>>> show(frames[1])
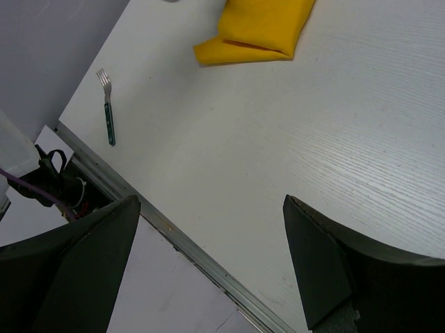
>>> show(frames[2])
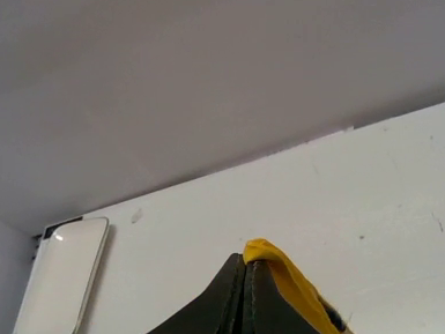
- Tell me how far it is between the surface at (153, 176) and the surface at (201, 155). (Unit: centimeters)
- Approximately 12.0 centimeters
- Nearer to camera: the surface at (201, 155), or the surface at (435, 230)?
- The surface at (435, 230)
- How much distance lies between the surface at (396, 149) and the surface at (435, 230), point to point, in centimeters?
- Approximately 16.5 centimeters
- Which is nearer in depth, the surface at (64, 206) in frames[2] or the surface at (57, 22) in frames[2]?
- The surface at (57, 22) in frames[2]
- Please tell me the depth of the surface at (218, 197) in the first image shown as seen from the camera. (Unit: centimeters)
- Approximately 43.1 centimeters
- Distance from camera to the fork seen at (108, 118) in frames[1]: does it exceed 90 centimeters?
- No
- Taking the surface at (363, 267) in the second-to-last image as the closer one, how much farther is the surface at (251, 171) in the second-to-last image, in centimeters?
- Approximately 34.8 centimeters
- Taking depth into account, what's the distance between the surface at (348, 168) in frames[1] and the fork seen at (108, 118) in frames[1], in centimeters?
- Approximately 51.4 centimeters
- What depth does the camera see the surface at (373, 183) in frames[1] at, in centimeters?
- Approximately 33.0 centimeters
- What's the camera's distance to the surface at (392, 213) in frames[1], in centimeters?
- Approximately 31.3 centimeters
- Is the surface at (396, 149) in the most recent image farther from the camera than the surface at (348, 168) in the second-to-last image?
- Yes
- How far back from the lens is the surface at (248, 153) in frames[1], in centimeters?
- Approximately 42.6 centimeters
